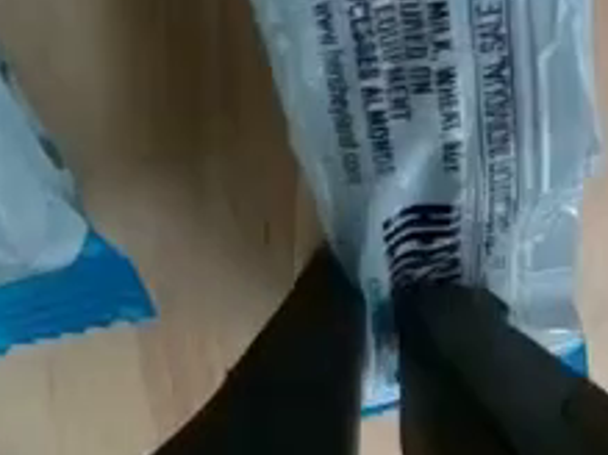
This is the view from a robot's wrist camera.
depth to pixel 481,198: 9 cm
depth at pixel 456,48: 8 cm
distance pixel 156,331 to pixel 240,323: 1 cm
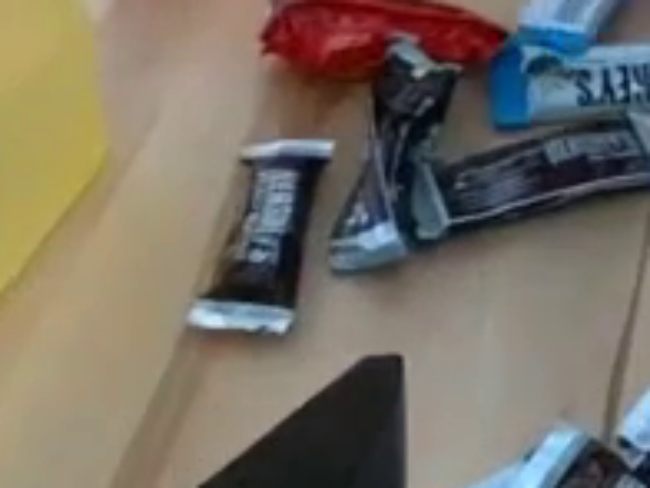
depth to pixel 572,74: 36 cm
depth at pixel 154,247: 35 cm
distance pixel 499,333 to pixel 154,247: 11 cm
